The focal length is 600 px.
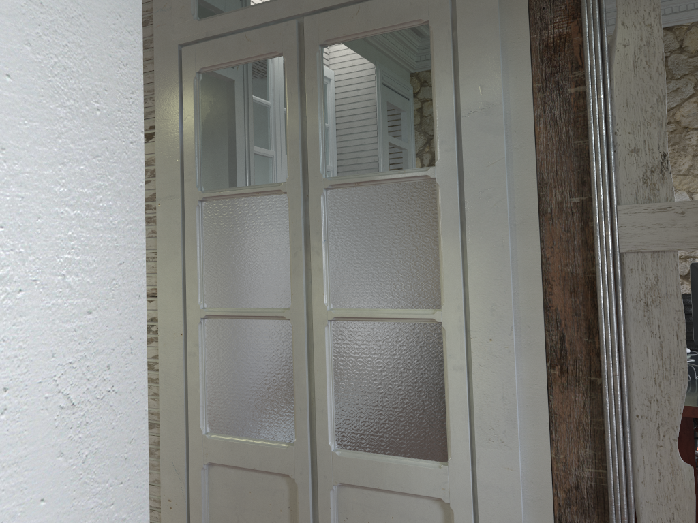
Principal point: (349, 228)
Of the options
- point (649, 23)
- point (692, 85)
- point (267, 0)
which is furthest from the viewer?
point (692, 85)

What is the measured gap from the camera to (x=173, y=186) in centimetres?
218

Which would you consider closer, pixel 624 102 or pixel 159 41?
pixel 624 102

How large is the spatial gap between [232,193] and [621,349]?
1284 mm

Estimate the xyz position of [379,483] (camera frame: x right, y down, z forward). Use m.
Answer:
(0.09, 0.75, 1.78)

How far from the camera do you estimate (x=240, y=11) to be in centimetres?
207

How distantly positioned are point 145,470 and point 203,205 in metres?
1.83

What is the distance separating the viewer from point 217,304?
82.3 inches

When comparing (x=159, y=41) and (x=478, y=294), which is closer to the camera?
(x=478, y=294)

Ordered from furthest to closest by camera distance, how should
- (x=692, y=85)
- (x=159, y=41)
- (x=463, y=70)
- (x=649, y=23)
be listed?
(x=692, y=85), (x=159, y=41), (x=463, y=70), (x=649, y=23)

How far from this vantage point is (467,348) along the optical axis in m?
1.70

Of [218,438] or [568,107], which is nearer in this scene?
[568,107]

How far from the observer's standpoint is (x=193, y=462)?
6.88 feet

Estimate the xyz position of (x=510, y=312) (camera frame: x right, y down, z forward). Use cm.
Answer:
(43, 23, 162)

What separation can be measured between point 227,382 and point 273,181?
0.70m

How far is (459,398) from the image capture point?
1677mm

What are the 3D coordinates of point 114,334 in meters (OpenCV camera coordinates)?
(-0.13, 0.06, 0.34)

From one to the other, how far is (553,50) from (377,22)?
534 mm

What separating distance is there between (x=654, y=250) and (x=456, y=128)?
0.61 m

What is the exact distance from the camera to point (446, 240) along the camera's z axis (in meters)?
1.71

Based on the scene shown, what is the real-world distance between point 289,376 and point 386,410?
1.14ft

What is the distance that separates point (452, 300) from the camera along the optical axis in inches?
66.7

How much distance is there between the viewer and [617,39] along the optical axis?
1543 millimetres
